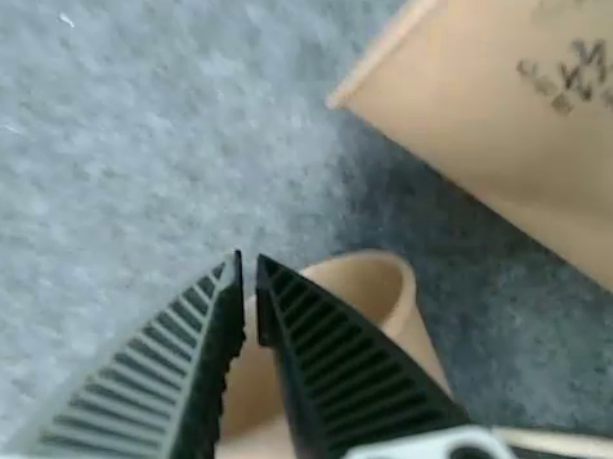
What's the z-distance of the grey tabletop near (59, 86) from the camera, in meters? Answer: 0.176 meters
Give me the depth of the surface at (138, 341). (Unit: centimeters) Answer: 10.2 centimeters
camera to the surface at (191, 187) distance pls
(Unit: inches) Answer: 6.9 inches
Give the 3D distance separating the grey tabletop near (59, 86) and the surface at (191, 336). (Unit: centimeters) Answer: 11.0 centimeters
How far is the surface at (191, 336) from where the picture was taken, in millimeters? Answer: 104 millimeters
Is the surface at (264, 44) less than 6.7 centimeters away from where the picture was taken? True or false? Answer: false
